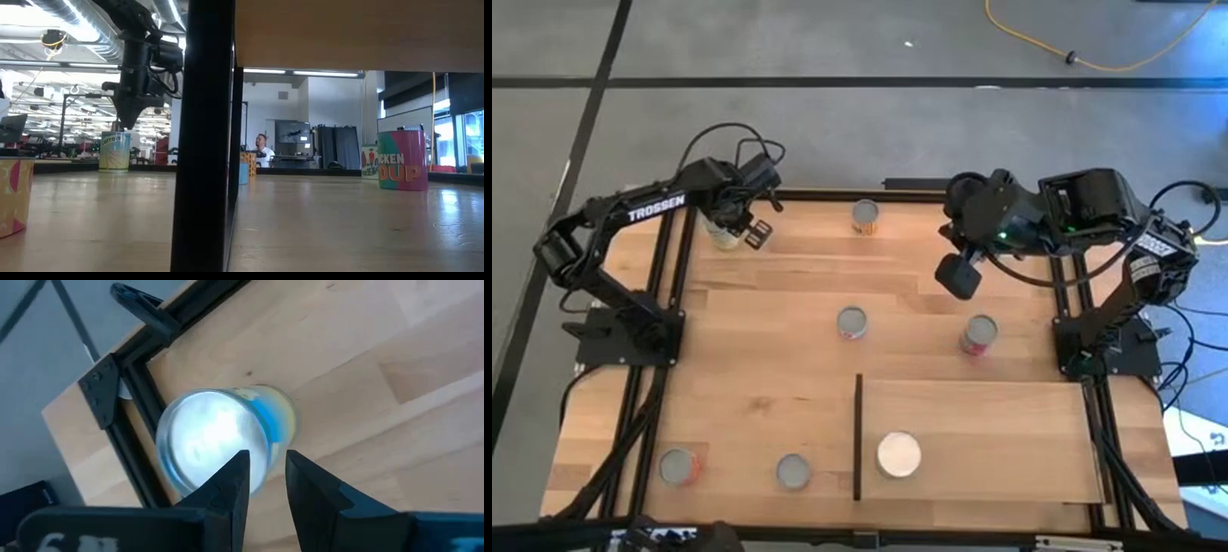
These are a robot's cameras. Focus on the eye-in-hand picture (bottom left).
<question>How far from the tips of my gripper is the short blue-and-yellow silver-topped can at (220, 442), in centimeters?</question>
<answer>About 3.4 cm straight-line.</answer>
